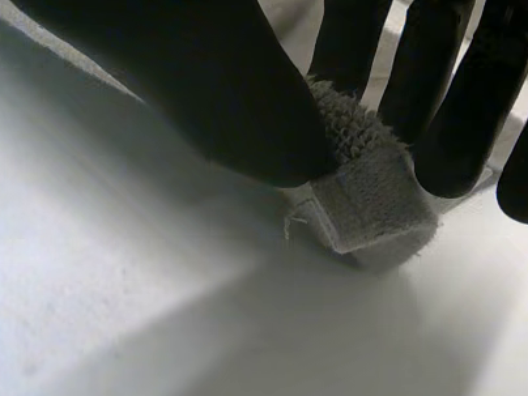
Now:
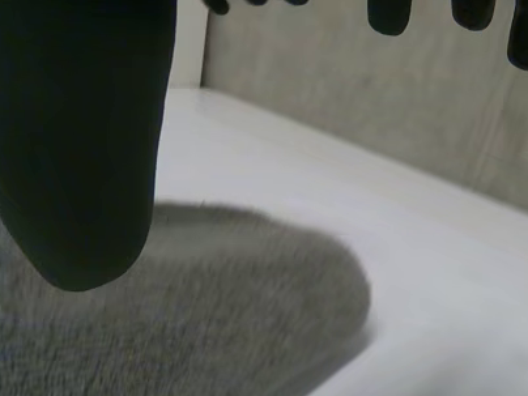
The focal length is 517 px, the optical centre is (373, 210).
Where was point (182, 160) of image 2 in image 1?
out of view
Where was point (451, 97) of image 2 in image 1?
out of view
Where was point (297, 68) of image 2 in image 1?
out of view
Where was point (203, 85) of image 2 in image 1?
out of view
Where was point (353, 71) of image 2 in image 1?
out of view
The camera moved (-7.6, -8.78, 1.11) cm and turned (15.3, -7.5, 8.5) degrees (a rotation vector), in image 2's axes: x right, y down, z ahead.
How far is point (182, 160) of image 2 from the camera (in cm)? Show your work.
Same point in image 1: out of view, so can't triangulate
Estimated depth ≈ 56.8 cm
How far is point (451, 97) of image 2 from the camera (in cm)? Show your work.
Same point in image 1: out of view, so can't triangulate
Estimated depth ≈ 71.4 cm
